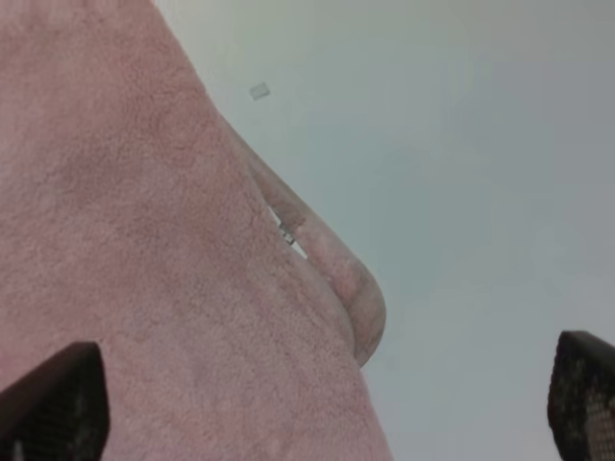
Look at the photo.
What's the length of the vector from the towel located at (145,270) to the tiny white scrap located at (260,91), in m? Somewhere around 0.101 m.
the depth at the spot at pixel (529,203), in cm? I'd say 30.6 cm.
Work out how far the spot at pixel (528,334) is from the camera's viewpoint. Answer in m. That's 0.295 m.
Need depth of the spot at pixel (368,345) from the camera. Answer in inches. That's 10.6 in.
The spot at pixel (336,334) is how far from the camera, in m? That's 0.254 m.
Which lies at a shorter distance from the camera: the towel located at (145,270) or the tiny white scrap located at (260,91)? The closer one is the towel.
